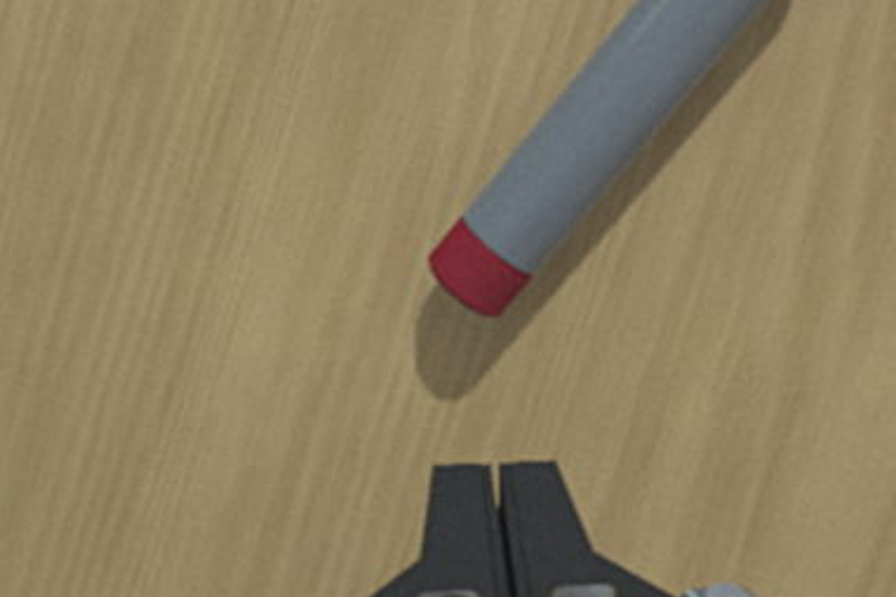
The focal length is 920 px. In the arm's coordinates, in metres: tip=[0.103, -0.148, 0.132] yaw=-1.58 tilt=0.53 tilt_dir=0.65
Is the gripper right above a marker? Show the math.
Marker: at (652, 62)
Going straight down, the gripper lands at: (554, 420)
Offset right in the image: about 0.020 m
Offset up in the image: about 0.060 m
Image right, in the arm's axes = (cos(yaw), sin(yaw)) = (cos(-1.58), sin(-1.58)) = (-0.009, -1.000)
Image up, in the arm's axes = (-sin(yaw), cos(yaw)) = (1.000, -0.009)
Move = offset right * image right + offset up * image up = 0.020 * (-0.009, -1.000) + 0.060 * (1.000, -0.009) = (0.060, -0.021) m
Target = tip + move = (0.103, -0.148) + (0.060, -0.021) = (0.163, -0.169) m
Distance to move = sqrt(0.060^2 + (-0.021)^2) = 0.064 m
Lined up (within 0.02 m)? 0.064 >= 0.02, so no
